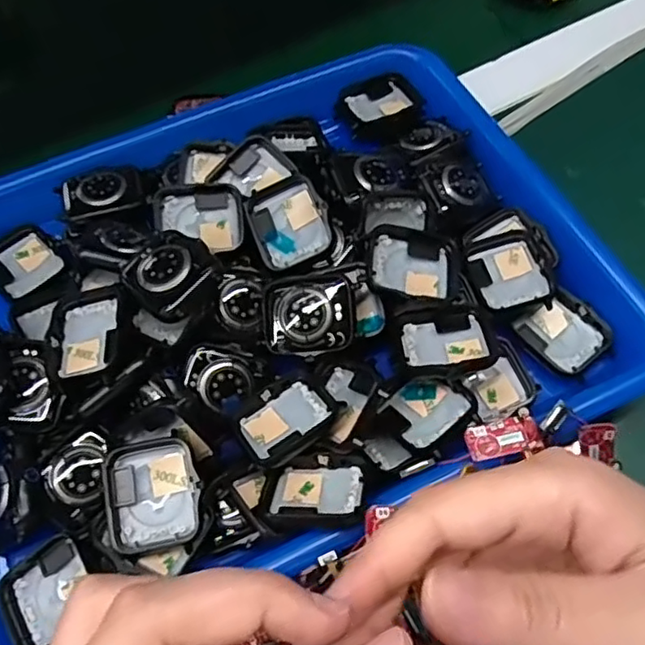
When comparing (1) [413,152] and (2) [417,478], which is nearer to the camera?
(2) [417,478]

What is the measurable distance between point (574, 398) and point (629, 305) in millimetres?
51

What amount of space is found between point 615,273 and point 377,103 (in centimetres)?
16.7

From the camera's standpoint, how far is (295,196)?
31.0 cm

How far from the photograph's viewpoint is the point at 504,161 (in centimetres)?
33.4

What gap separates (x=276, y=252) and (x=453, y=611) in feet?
0.641

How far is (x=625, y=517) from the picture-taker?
0.166m

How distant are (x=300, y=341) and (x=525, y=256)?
12.2cm

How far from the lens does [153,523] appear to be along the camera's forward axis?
0.253m

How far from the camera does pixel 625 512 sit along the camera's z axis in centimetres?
16.7

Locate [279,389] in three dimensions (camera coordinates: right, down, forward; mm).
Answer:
(-19, 30, 278)

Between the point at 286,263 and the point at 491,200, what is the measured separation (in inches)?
4.52

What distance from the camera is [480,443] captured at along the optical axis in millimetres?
253

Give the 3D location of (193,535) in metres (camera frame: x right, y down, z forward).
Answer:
(-0.050, 0.083, 0.244)

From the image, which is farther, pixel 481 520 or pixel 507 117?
pixel 507 117

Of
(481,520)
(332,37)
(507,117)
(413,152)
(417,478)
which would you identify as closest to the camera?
(481,520)

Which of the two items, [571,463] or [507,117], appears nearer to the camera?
[571,463]

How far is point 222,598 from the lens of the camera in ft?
0.447

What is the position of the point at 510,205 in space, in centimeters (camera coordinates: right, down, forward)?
(9.8, -6.1, 32.7)

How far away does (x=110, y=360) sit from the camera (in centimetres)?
26.4

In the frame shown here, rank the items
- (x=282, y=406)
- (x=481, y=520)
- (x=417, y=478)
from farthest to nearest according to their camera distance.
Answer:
1. (x=282, y=406)
2. (x=417, y=478)
3. (x=481, y=520)

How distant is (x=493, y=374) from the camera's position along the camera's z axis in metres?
0.297

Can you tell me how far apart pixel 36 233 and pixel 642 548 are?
310 millimetres
